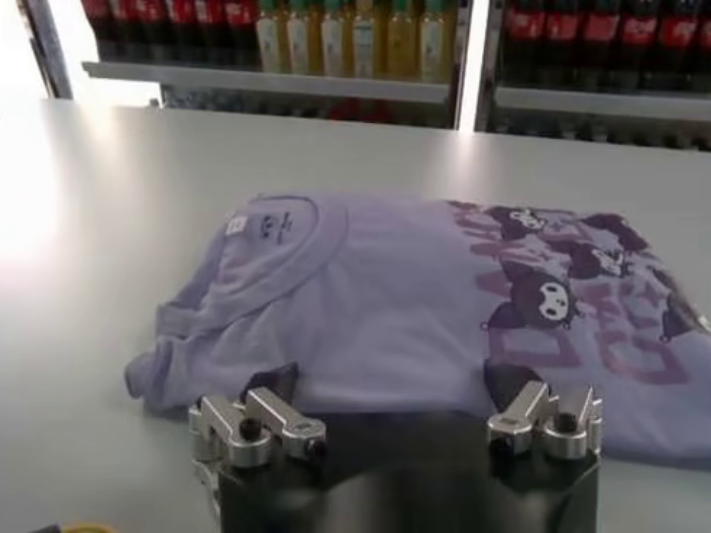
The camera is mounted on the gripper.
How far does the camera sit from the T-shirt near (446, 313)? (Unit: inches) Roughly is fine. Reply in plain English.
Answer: Around 10 in.
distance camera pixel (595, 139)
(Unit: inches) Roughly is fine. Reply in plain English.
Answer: That's 44 in.
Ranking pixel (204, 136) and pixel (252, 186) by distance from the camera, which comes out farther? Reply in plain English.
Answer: Pixel (204, 136).
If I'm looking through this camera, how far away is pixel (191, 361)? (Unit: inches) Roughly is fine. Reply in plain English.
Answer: Its depth is about 9 in.
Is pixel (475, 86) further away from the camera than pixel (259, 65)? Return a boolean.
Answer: false
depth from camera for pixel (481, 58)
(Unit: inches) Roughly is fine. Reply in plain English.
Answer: It's about 34 in away.
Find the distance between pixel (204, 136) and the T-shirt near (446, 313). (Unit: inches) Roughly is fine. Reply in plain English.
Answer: About 15 in apart.
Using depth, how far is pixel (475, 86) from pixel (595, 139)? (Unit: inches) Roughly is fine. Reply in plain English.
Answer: I get 16 in.
